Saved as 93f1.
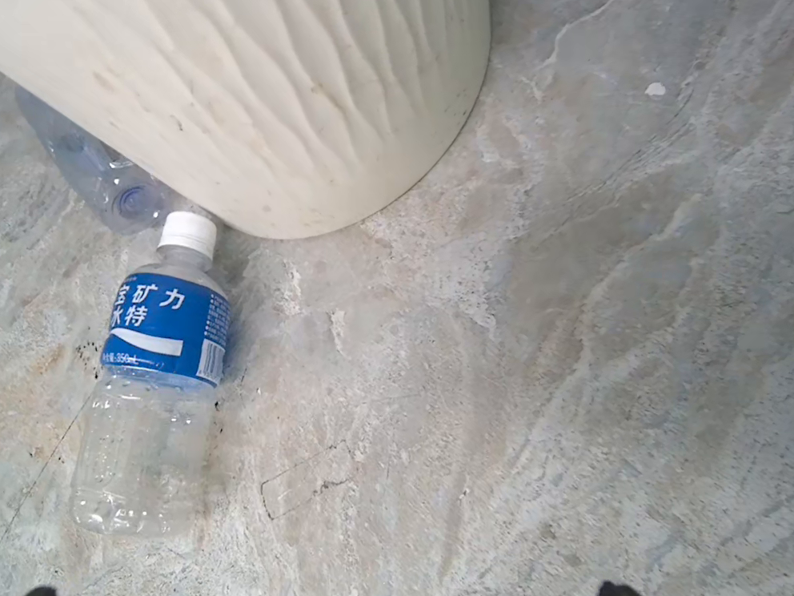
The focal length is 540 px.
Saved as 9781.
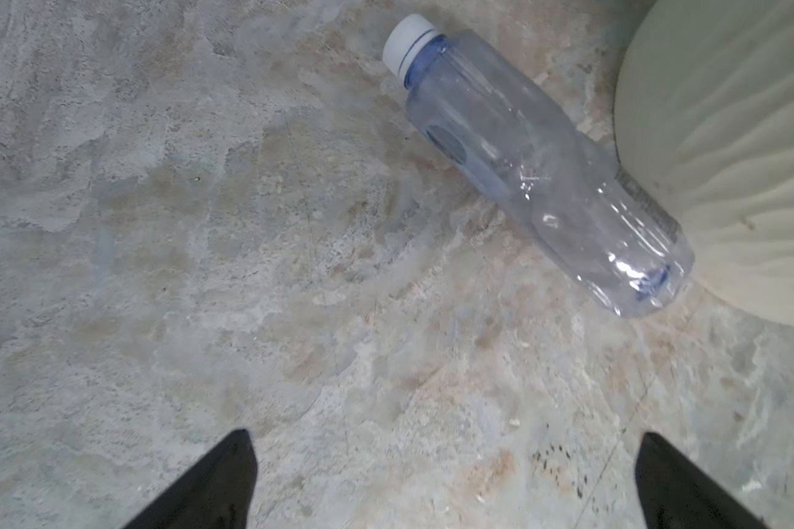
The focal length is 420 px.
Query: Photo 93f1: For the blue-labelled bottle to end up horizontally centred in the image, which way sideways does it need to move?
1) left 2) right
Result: 2)
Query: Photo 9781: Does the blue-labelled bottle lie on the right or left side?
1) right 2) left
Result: 1)
